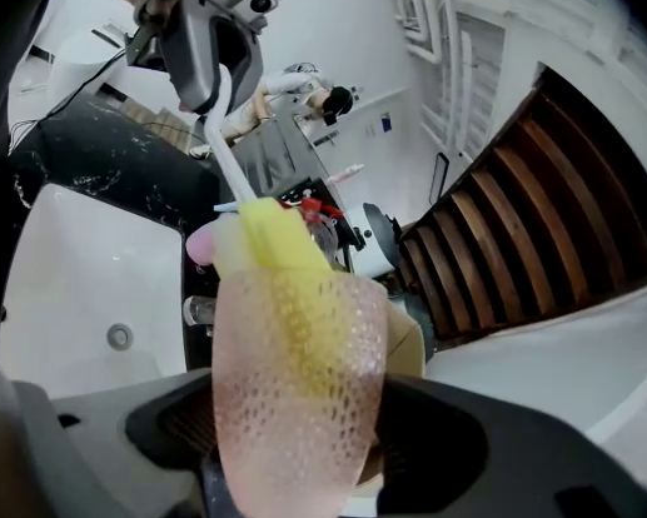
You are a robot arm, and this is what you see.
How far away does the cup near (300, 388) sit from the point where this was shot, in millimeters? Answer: 52mm
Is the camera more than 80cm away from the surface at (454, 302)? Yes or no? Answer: yes
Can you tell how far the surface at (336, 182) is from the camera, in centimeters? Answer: 113.3cm
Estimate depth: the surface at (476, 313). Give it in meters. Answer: 1.382m
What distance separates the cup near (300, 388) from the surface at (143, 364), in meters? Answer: 0.341m
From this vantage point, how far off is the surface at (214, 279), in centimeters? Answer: 40.0cm
